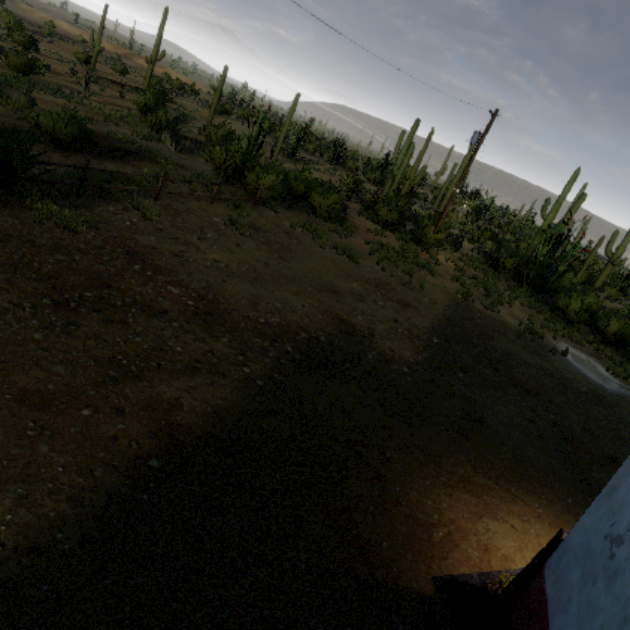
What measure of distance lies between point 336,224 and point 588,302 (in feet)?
54.9

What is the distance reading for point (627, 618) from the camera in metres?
3.30

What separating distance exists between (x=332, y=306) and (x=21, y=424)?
26.3ft

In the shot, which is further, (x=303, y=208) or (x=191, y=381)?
(x=303, y=208)

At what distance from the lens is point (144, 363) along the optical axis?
6.68 meters

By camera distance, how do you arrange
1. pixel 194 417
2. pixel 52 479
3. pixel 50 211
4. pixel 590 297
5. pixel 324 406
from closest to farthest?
pixel 52 479 → pixel 194 417 → pixel 324 406 → pixel 50 211 → pixel 590 297

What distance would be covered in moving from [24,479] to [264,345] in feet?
14.8

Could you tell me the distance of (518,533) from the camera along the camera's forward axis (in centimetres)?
665

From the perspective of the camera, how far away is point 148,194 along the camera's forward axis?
47.9ft

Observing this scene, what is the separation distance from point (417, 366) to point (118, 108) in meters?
32.5

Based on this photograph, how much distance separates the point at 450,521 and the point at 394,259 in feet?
48.8

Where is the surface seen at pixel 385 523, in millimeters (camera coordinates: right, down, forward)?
(860, 2466, 5858)

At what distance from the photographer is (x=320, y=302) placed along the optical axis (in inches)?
474

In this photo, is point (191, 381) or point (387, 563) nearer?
point (387, 563)

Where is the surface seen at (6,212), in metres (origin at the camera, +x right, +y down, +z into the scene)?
(-6.31, -2.13, 9.88)

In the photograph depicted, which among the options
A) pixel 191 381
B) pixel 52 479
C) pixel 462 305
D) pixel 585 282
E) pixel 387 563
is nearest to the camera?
pixel 52 479

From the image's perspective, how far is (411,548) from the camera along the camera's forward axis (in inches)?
222

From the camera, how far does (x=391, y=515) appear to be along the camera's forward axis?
6.01 metres

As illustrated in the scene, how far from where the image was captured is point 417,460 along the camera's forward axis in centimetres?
724

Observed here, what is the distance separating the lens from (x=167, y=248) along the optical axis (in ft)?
37.2

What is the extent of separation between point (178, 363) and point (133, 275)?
10.2 feet

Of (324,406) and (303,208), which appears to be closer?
(324,406)

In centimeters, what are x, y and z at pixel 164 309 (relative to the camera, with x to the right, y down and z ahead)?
(-263, -12, 853)
